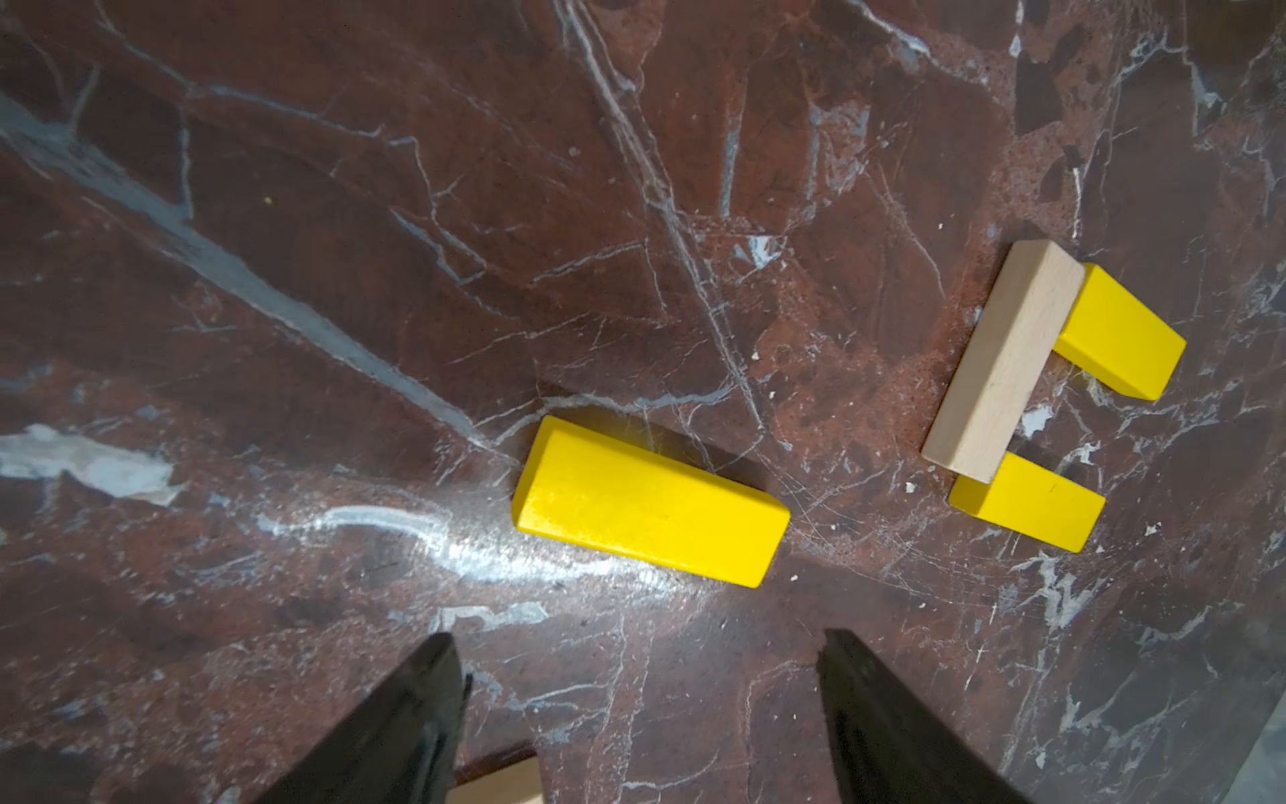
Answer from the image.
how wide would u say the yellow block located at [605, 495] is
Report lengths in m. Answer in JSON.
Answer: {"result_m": 0.031}
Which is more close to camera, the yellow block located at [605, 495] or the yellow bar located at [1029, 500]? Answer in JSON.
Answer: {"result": "yellow block"}
